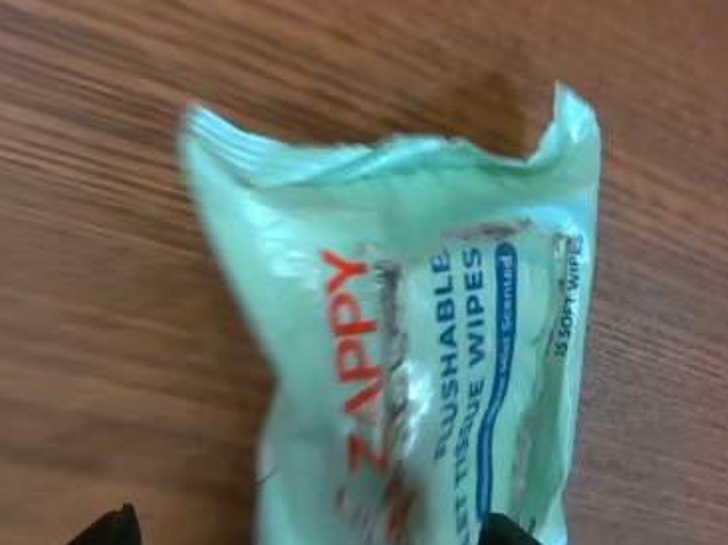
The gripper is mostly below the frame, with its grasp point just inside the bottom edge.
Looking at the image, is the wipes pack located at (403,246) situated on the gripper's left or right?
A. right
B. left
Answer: A.
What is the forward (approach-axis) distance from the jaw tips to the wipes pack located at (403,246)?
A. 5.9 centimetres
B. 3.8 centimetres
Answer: B.
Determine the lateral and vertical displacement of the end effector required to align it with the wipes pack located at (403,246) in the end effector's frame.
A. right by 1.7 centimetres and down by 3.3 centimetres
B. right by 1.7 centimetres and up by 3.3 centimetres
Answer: B.
